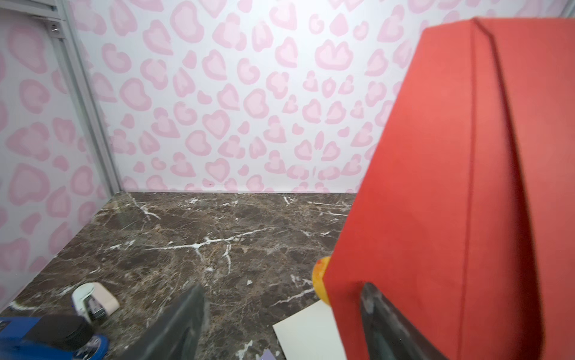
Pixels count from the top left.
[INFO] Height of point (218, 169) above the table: 0.051 m.
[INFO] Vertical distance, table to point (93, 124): 0.172 m.
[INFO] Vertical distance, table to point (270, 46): 0.361 m.
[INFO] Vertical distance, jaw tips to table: 0.256 m.
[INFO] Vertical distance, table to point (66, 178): 0.078 m.
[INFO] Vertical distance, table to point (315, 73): 0.316 m.
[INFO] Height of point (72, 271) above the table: 0.000 m.
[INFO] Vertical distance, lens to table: 0.347 m.
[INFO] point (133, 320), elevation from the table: 0.000 m.
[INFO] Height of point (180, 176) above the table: 0.028 m.
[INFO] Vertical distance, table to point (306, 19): 0.419 m.
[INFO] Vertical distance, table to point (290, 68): 0.321 m.
